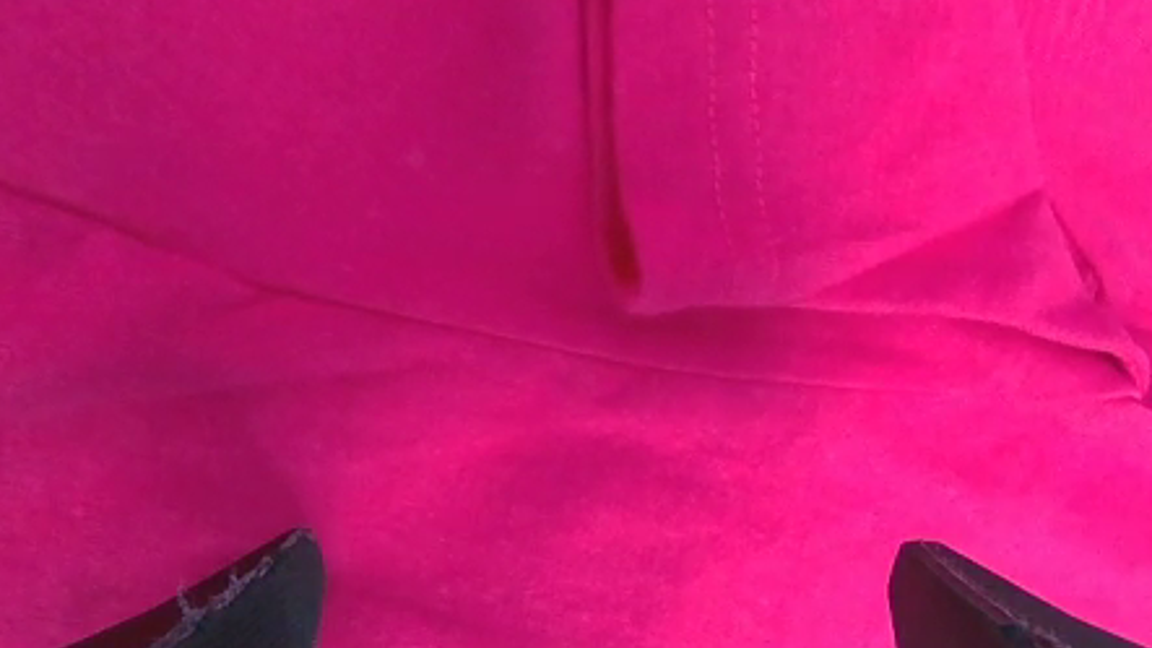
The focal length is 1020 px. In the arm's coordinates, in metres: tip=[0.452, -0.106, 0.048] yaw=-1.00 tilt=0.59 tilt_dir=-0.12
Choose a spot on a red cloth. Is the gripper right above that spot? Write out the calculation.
Red cloth: pixel (648, 214)
Going straight down, the gripper lands at: (570, 505)
Offset right in the image: about 0.012 m
Offset up in the image: about 0.046 m
Image right, in the arm's axes = (cos(yaw), sin(yaw)) = (cos(-1.00), sin(-1.00)) = (0.540, -0.841)
Image up, in the arm's axes = (-sin(yaw), cos(yaw)) = (0.841, 0.540)
Move = offset right * image right + offset up * image up = 0.012 * (0.540, -0.841) + 0.046 * (0.841, 0.540) = (0.045, 0.015) m
New position = tip + move = (0.452, -0.106) + (0.045, 0.015) = (0.497, -0.091) m
Length of the move = sqrt(0.045^2 + 0.015^2) = 0.047 m
Lined up (within 0.02 m)? 0.047 >= 0.02, so no
